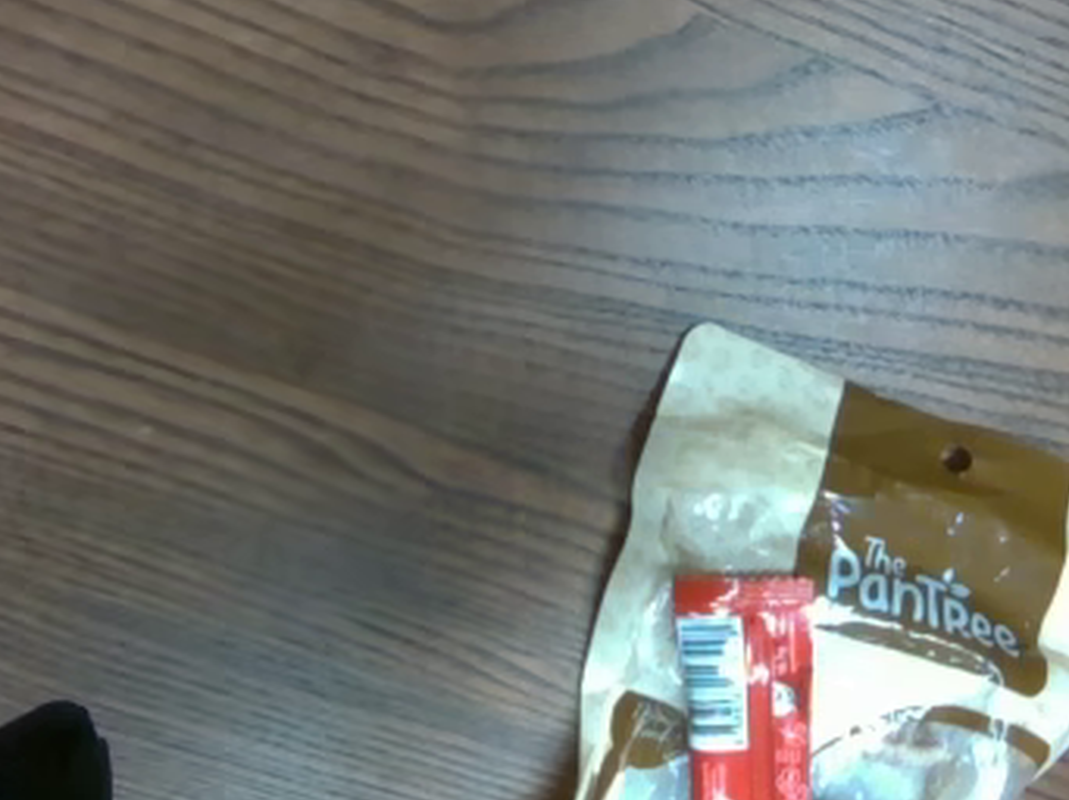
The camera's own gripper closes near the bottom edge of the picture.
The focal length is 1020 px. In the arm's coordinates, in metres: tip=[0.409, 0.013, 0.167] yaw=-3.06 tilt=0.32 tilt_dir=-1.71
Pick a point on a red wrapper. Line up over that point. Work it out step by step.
Red wrapper: pixel (739, 614)
Where the gripper would land: (575, 439)
Error right in the image ≈ 0.039 m
Error up in the image ≈ -0.036 m
Image right, in the arm's axes = (cos(yaw), sin(yaw)) = (cos(-3.06), sin(-3.06)) = (-0.997, -0.082)
Image up, in the arm's axes = (-sin(yaw), cos(yaw)) = (0.082, -0.997)
Move = error right × image right + error up × image up = 0.039 × (-0.997, -0.082) + (-0.036) × (0.082, -0.997) = (-0.042, 0.033) m
Goal = tip + move = (0.409, 0.013) + (-0.042, 0.033) = (0.367, 0.046) m
Distance to move = √((-0.042)² + 0.033²) = 0.053 m
Lined up already (within 0.02 m)? 0.053 ≥ 0.02, so no
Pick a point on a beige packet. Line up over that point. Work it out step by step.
Beige packet: pixel (995, 570)
Where the gripper would land: (575, 439)
Error right in the image ≈ 0.106 m
Error up in the image ≈ -0.030 m
Image right, in the arm's axes = (cos(yaw), sin(yaw)) = (cos(-3.06), sin(-3.06)) = (-0.997, -0.082)
Image up, in the arm's axes = (-sin(yaw), cos(yaw)) = (0.082, -0.997)
Move = error right × image right + error up × image up = 0.106 × (-0.997, -0.082) + (-0.030) × (0.082, -0.997) = (-0.108, 0.021) m
Goal = tip + move = (0.409, 0.013) + (-0.108, 0.021) = (0.301, 0.034) m
Distance to move = √((-0.108)² + 0.021²) = 0.110 m
Lined up already (within 0.02 m)? 0.110 ≥ 0.02, so no
